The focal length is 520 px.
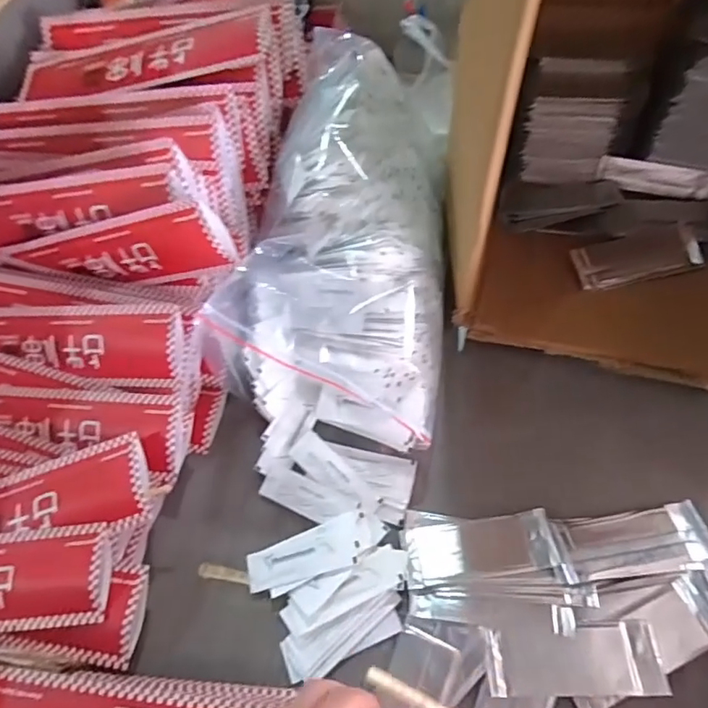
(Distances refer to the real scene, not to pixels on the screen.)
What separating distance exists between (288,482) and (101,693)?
0.199m

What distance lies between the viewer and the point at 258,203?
539mm

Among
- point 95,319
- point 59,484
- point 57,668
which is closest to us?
point 57,668

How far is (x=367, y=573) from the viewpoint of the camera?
0.420 m

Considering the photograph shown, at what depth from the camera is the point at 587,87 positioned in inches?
22.62

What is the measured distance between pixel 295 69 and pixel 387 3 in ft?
1.136

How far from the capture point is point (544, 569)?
16.19 inches

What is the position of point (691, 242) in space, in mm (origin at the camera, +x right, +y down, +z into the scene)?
(354, -117, 551)

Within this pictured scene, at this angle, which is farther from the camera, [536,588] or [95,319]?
[95,319]

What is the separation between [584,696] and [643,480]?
0.180 meters

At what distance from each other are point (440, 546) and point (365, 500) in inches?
2.86

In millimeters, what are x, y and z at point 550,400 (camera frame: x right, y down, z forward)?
(184, 44, 490)

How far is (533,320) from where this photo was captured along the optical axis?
1.969ft

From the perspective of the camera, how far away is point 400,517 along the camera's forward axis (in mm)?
449

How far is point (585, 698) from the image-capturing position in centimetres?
37.7

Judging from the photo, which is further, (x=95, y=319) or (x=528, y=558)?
(x=95, y=319)

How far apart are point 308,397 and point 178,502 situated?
151 millimetres

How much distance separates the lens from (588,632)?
39.2cm

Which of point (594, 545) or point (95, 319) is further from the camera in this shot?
point (95, 319)

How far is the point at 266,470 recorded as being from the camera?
0.477 m

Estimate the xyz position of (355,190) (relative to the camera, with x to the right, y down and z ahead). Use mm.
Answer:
(2, -151, 483)

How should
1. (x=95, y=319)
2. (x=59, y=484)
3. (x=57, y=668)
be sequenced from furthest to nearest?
(x=95, y=319), (x=59, y=484), (x=57, y=668)

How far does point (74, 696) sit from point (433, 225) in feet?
1.595
